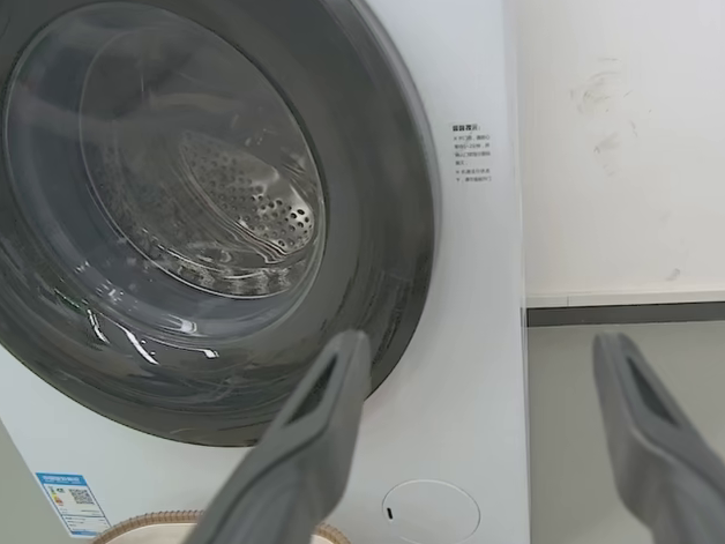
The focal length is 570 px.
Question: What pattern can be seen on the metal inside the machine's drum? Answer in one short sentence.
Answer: The metal is dotted with many small round holes.

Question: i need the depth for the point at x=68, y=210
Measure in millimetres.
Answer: 625

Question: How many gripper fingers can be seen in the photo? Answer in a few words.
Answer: Two gripper fingers

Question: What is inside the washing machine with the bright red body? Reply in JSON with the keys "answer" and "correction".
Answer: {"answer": "No laundry is visible; the drum looks empty", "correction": "The washing machine's body is white, not red"}

